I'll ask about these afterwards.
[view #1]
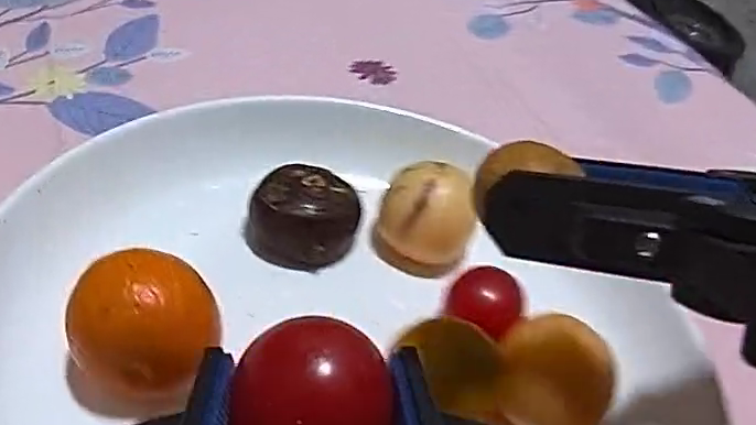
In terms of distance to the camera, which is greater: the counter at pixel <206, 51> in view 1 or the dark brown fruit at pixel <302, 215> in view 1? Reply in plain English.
The counter is more distant.
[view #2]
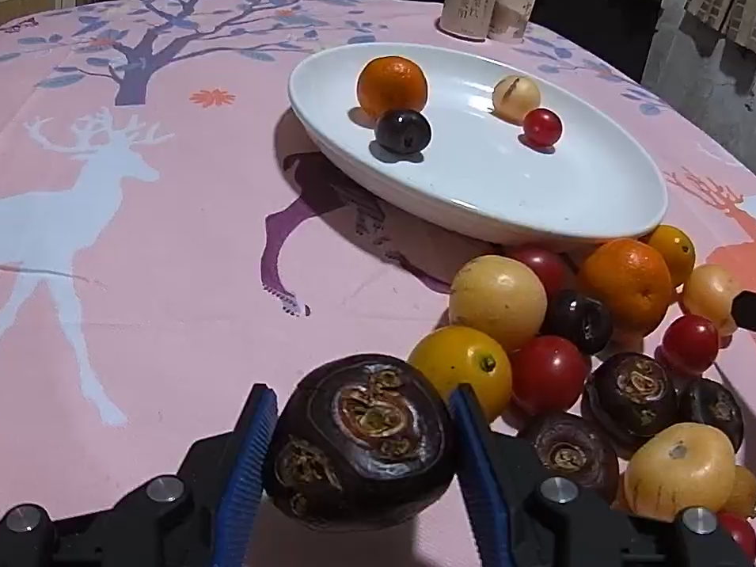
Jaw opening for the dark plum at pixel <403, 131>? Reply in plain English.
Best guess: 33 mm.
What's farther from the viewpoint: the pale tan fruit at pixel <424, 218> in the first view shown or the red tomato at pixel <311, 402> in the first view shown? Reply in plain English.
Probably the pale tan fruit.
